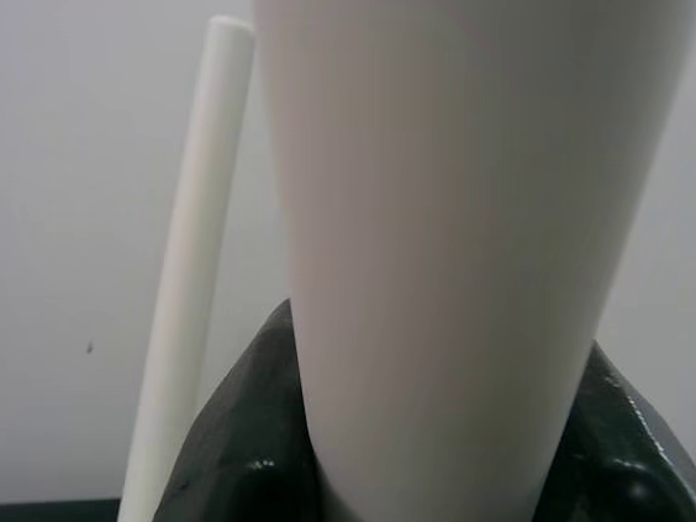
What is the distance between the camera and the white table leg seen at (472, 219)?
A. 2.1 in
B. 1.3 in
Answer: A
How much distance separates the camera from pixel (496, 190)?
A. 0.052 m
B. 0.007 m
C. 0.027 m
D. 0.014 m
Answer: A
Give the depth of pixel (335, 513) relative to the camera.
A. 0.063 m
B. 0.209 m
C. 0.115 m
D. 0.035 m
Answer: A
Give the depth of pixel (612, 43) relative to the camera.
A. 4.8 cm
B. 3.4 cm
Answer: A
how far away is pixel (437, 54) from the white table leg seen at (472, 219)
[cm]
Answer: 1.7 cm
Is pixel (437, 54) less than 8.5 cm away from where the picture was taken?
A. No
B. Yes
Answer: B
